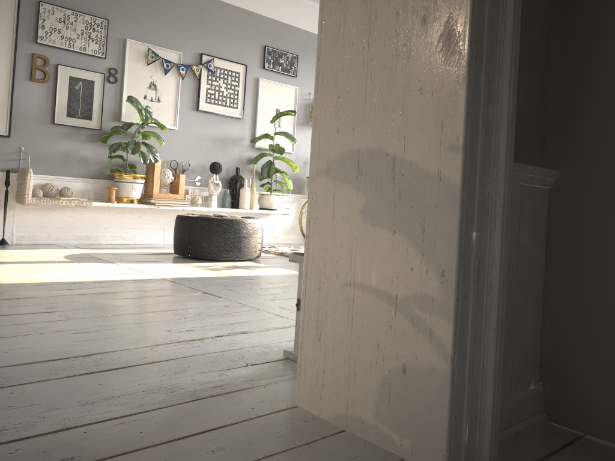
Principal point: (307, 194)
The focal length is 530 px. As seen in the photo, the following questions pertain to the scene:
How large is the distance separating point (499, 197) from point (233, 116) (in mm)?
5040

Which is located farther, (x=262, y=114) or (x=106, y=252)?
(x=262, y=114)

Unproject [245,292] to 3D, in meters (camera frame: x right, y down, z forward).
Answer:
(-0.33, 0.52, 2.81)

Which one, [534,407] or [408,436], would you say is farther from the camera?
[534,407]

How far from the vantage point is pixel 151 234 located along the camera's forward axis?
17.3 ft

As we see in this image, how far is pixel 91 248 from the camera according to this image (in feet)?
14.8

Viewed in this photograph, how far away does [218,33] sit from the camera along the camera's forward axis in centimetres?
573

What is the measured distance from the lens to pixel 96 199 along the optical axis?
477 cm

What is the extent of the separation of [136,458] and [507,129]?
922 millimetres

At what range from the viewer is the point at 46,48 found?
4599 millimetres

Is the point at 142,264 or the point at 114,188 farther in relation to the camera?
the point at 114,188

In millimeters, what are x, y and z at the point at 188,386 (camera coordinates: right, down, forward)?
(-299, 485, 1341)

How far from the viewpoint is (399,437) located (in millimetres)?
1036

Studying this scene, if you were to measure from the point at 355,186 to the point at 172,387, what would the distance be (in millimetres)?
685

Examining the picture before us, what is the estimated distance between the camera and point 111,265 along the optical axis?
3529 mm

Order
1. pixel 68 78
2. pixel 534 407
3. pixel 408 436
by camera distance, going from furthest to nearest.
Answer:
pixel 68 78, pixel 534 407, pixel 408 436

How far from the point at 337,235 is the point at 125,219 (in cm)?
431

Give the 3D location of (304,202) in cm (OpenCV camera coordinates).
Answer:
(-4, 10, 659)

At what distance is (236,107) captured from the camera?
5880mm

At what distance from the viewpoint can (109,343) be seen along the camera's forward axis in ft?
5.53

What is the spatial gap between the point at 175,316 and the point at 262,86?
14.2 ft

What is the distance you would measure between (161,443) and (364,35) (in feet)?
3.08

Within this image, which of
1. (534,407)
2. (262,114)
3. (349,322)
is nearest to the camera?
(349,322)
